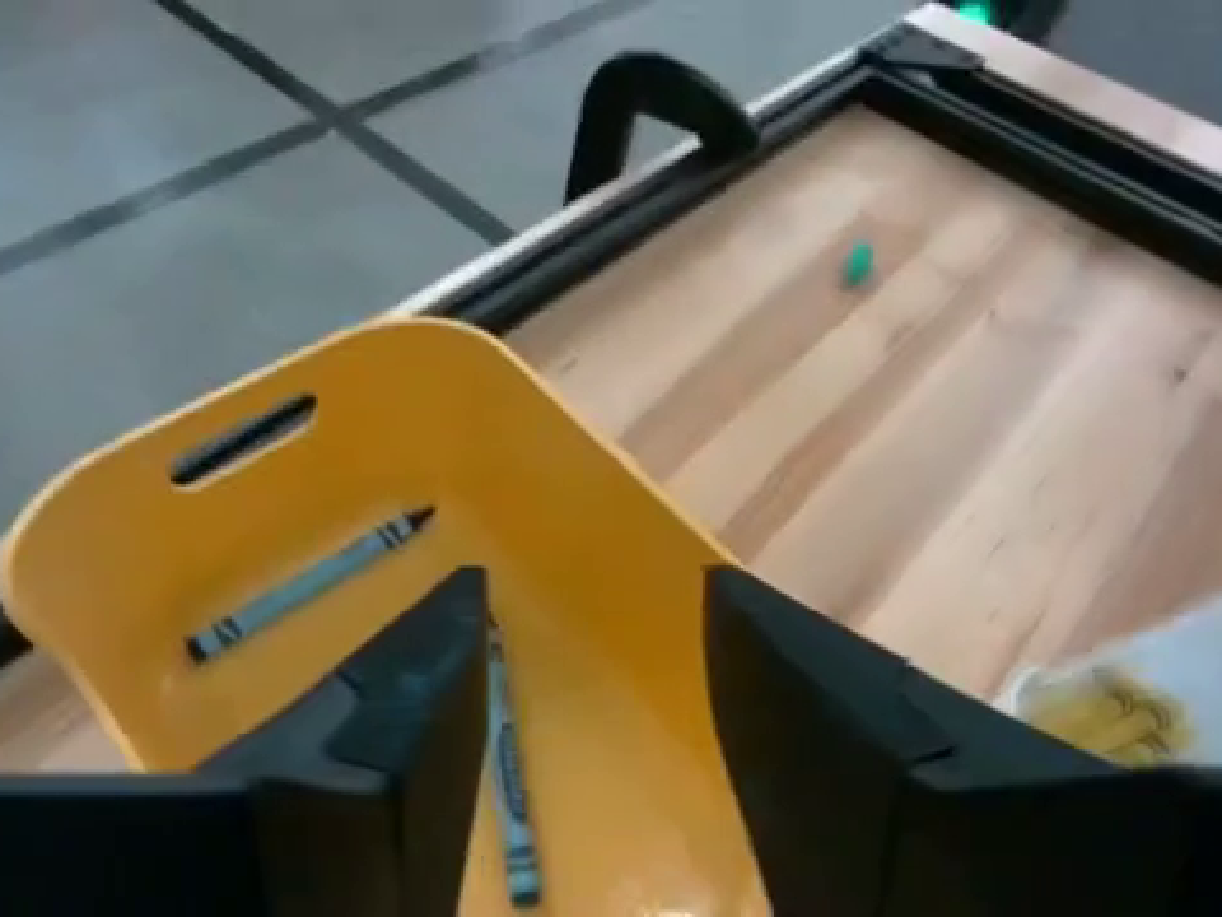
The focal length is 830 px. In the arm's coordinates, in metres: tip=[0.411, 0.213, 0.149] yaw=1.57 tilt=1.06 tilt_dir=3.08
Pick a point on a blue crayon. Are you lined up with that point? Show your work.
Blue crayon: at (388, 536)
Spot straight below the gripper: (510, 893)
Error right in the picture ≈ -0.044 m
Error up in the picture ≈ 0.111 m
Picture right, in the arm's axes = (cos(yaw), sin(yaw)) = (cos(1.57), sin(1.57)) = (0.001, 1.000)
Picture up, in the arm's axes = (-sin(yaw), cos(yaw)) = (-1.000, 0.001)
Move = error right × picture right + error up × picture up = -0.044 × (0.001, 1.000) + 0.111 × (-1.000, 0.001) = (-0.111, -0.044) m
New position = tip + move = (0.411, 0.213) + (-0.111, -0.044) = (0.300, 0.169) m
Length of the move = √((-0.111)² + (-0.044)²) = 0.119 m
Lined up (within 0.02 m)? 0.119 ≥ 0.02, so no
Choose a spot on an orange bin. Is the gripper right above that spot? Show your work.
Orange bin: at (400, 421)
Spot straight below the gripper: (510, 893)
Error right in the picture ≈ -0.040 m
Error up in the picture ≈ 0.128 m
Picture right, in the arm's axes = (cos(yaw), sin(yaw)) = (cos(1.57), sin(1.57)) = (0.001, 1.000)
Picture up, in the arm's axes = (-sin(yaw), cos(yaw)) = (-1.000, 0.001)
Move = error right × picture right + error up × picture up = -0.040 × (0.001, 1.000) + 0.128 × (-1.000, 0.001) = (-0.128, -0.040) m
New position = tip + move = (0.411, 0.213) + (-0.128, -0.040) = (0.283, 0.173) m
Length of the move = √((-0.128)² + (-0.040)²) = 0.134 m
Lined up (within 0.02 m)? 0.134 ≥ 0.02, so no
